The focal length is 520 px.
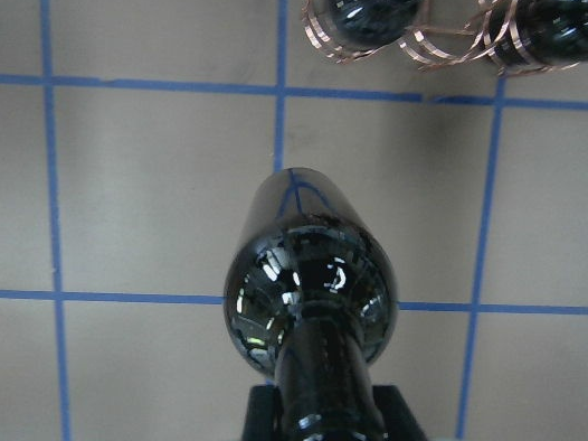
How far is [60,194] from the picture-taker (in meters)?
0.57

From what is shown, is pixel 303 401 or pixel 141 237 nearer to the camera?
pixel 303 401

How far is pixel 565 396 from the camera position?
64.3 centimetres

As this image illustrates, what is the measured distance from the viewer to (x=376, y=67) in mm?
554

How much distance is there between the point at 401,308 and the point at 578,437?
0.29 meters

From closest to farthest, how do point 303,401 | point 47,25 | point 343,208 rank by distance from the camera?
point 303,401, point 343,208, point 47,25

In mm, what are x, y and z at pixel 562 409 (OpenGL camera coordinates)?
(334, -234, -647)

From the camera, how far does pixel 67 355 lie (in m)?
0.60

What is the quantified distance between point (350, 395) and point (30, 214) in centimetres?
53.4

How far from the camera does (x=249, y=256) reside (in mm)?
205

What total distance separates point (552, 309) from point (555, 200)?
0.429 ft

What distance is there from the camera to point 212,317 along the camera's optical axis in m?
0.60

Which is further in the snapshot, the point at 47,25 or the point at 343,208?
the point at 47,25

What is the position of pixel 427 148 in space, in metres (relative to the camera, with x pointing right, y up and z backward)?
(0.147, 0.079, -0.574)

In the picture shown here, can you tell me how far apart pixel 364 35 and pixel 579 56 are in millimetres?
170

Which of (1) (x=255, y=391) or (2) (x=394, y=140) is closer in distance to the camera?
(1) (x=255, y=391)

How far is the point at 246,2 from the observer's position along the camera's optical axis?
1.755 feet

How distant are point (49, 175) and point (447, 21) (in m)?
0.45

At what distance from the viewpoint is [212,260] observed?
0.59 metres

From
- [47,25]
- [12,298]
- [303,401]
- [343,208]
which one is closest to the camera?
[303,401]

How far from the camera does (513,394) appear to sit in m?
0.64

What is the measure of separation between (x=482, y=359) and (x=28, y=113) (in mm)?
586

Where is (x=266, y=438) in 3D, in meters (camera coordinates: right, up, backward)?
(-0.007, -0.052, -0.123)
